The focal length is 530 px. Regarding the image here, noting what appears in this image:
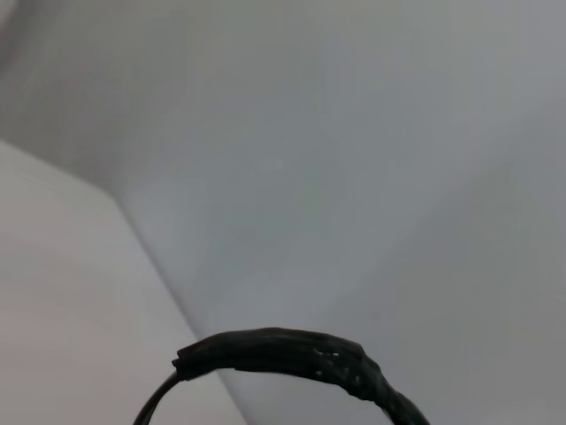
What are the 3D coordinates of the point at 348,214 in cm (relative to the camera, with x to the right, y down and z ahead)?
(6.0, 0.1, 53.7)

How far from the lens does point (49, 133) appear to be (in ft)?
3.296

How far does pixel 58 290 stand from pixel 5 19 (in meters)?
1.147

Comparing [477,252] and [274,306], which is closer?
[477,252]

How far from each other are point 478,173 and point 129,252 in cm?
42.3

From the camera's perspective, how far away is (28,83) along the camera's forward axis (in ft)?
3.745

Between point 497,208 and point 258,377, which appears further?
point 258,377

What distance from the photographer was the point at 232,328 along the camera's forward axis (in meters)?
0.581

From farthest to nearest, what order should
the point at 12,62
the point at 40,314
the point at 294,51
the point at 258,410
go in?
1. the point at 12,62
2. the point at 294,51
3. the point at 258,410
4. the point at 40,314

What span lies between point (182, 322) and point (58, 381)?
0.220 m

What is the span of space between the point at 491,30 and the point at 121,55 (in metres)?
0.642

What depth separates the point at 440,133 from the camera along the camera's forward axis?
504 millimetres

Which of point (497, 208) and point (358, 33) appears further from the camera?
point (358, 33)

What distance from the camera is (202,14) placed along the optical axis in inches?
31.98

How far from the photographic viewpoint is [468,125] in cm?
49.0

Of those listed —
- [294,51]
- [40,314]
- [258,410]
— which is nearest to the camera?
[40,314]

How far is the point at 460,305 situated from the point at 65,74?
89.3 centimetres

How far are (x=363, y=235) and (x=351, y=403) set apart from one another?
0.504ft

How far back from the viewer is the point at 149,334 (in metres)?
0.530

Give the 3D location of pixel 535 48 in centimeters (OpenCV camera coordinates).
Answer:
(21.5, -14.5, 47.2)

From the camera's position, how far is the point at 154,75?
84.1cm

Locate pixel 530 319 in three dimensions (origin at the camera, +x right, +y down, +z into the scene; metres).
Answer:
(0.181, 0.079, 0.407)

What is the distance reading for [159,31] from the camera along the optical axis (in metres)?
0.873
